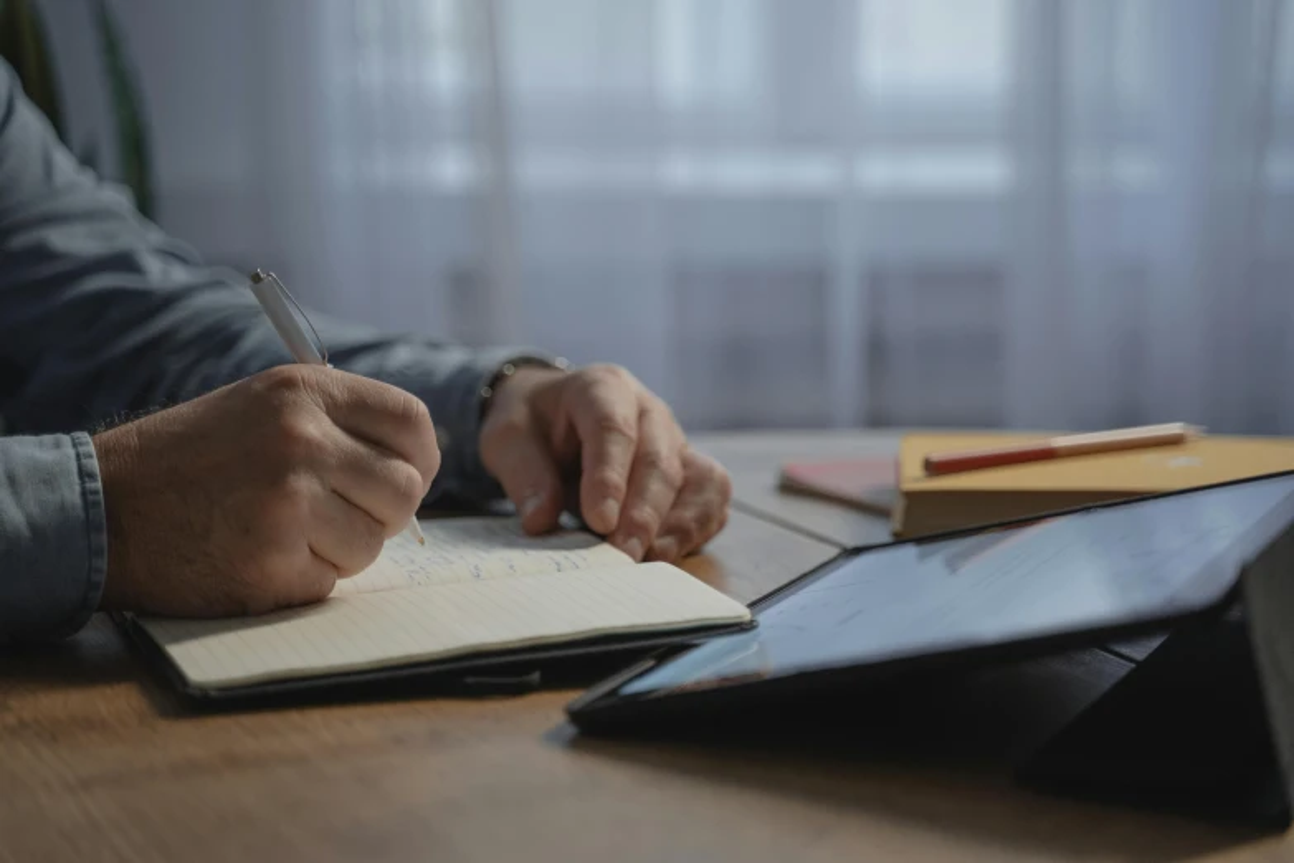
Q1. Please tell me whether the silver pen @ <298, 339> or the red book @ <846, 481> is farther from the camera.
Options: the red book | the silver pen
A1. the red book

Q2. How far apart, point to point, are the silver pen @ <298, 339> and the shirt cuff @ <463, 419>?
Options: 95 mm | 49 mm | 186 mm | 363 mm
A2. 186 mm

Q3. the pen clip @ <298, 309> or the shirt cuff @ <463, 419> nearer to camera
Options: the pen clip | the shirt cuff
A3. the pen clip

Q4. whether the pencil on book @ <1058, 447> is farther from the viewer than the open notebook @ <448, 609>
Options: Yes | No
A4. Yes

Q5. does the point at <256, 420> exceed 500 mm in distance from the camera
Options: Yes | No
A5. Yes

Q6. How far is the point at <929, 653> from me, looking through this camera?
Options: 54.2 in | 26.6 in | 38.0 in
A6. 26.6 in

